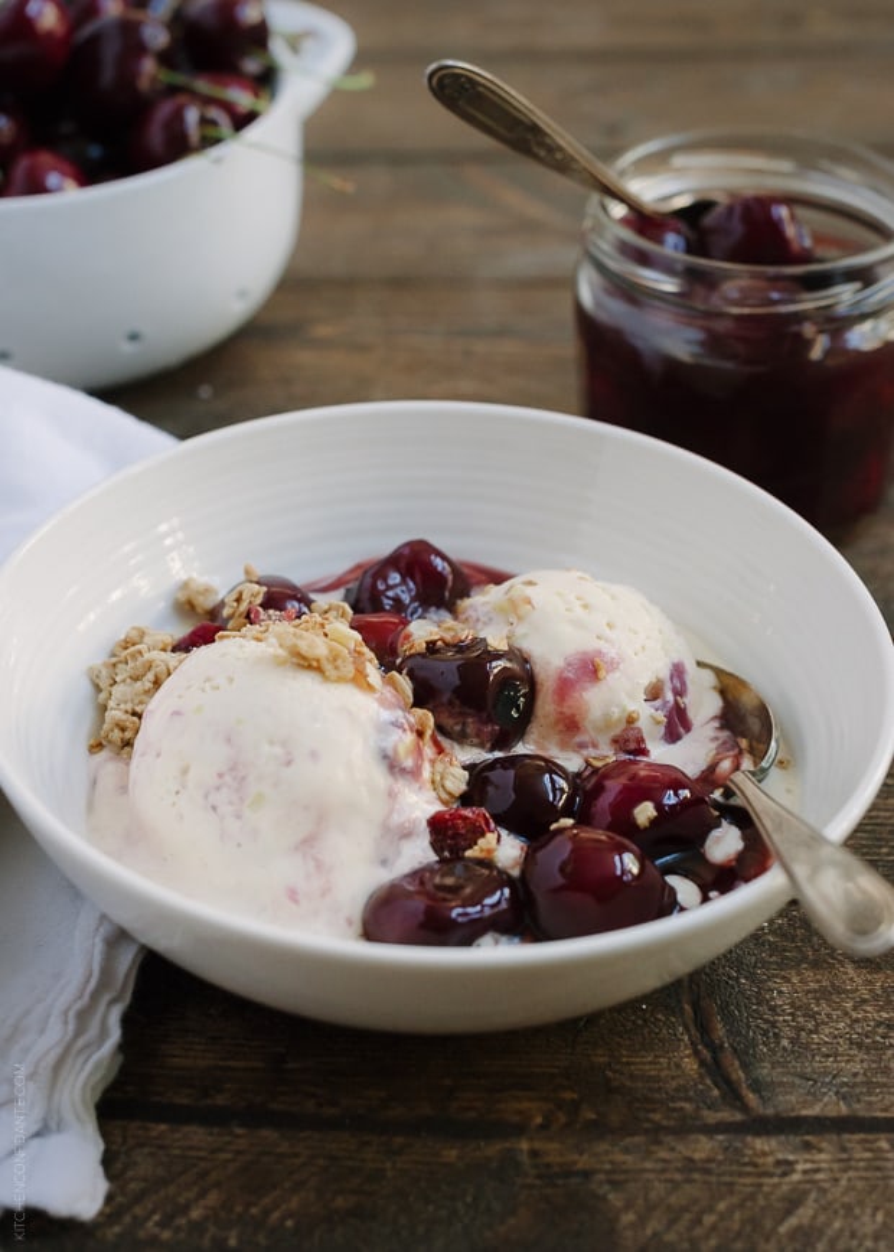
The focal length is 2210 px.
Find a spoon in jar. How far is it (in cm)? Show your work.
Pixel: (535, 133)
Endpoints: (428, 67), (694, 222)
Apparent span = sqrt((694 - 428)^2 + (222 - 67)^2) = 308 px
Real span ≈ 6.6 cm
Depth = focal length * real span / apparent span = 2210 * 6.6 / 308 = 47.4 cm
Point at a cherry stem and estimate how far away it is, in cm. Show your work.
Pixel: (214, 90)
Endpoints: (157, 72), (268, 107)
Apparent span = sqrt((268 - 157)^2 + (107 - 72)^2) = 116 px
Real span ≈ 2.8 cm
Depth = focal length * real span / apparent span = 2210 * 2.8 / 116 = 53.3 cm
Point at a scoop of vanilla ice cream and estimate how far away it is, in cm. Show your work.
Pixel: (276, 786)
Endpoints: (134, 749), (426, 830)
Apparent span = sqrt((426 - 134)^2 + (830 - 749)^2) = 303 px
Real span ≈ 5.1 cm
Depth = focal length * real span / apparent span = 2210 * 5.1 / 303 = 37.2 cm
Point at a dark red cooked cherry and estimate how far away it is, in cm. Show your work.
Pixel: (590, 884)
Endpoints: (522, 879), (675, 893)
Apparent span = sqrt((675 - 522)^2 + (893 - 879)^2) = 154 px
Real span ≈ 2.5 cm
Depth = focal length * real span / apparent span = 2210 * 2.5 / 154 = 35.9 cm
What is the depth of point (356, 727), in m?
0.380
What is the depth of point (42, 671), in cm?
41.2
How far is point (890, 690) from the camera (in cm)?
37.6
